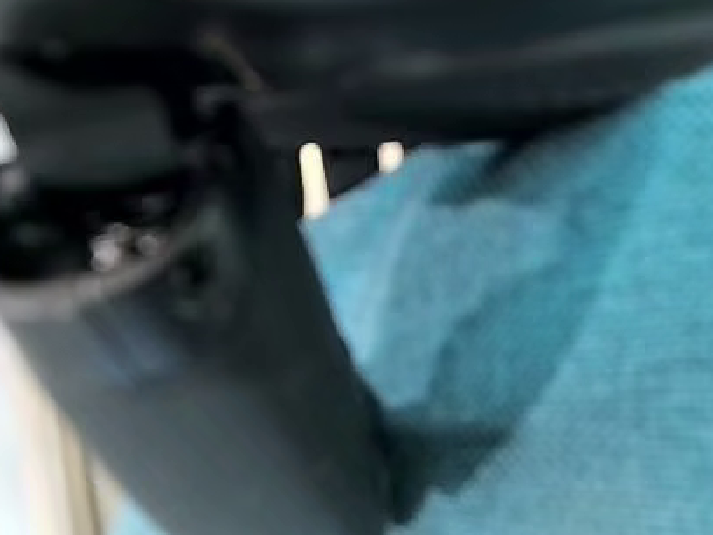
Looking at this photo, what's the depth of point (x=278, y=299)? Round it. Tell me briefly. Maybe 7 centimetres.
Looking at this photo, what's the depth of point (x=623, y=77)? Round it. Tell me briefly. Maybe 6 centimetres.
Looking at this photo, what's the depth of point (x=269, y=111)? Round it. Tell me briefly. Maybe 6 centimetres.
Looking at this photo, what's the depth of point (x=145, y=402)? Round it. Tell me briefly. Maybe 7 centimetres.
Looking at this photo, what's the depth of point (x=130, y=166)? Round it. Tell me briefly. Maybe 6 centimetres.
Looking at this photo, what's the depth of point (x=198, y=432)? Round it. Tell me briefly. Maybe 8 centimetres.
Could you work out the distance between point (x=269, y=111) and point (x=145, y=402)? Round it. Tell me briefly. approx 4 centimetres
